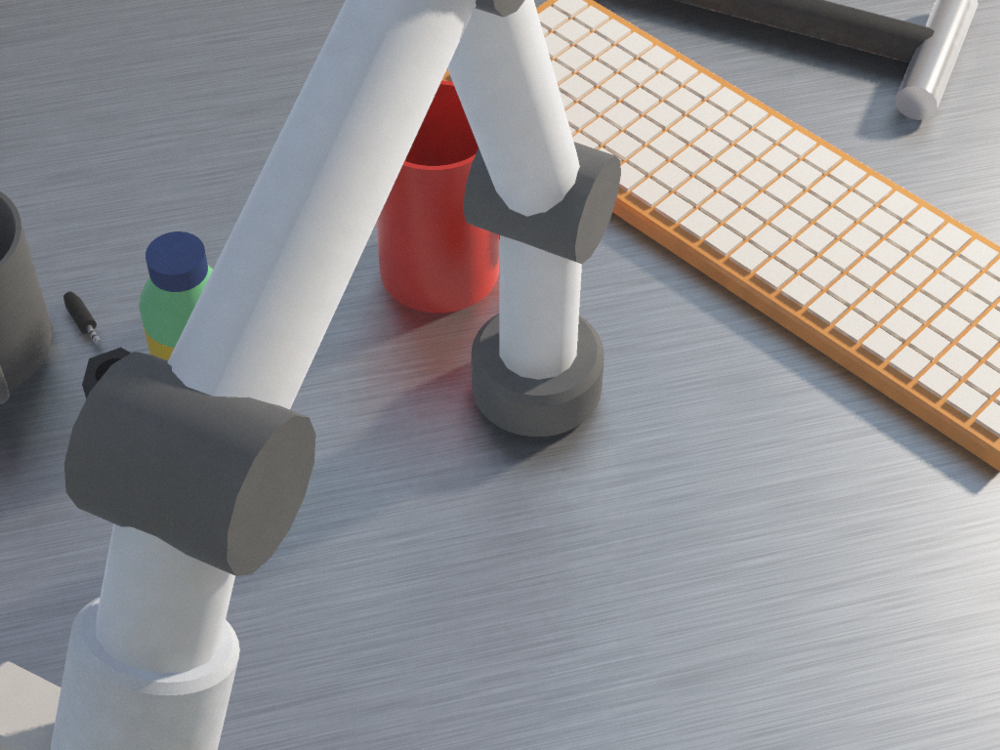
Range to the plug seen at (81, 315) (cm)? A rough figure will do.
102 centimeters

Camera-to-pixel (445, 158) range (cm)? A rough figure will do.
103 centimeters

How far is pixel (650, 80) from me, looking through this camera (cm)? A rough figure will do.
113 centimeters

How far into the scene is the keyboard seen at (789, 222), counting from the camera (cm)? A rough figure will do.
105 centimeters

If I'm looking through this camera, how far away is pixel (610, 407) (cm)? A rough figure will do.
99 centimeters

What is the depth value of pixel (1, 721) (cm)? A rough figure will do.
64 centimeters

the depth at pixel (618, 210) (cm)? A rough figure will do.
107 centimeters

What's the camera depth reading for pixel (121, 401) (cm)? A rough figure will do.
56 centimeters

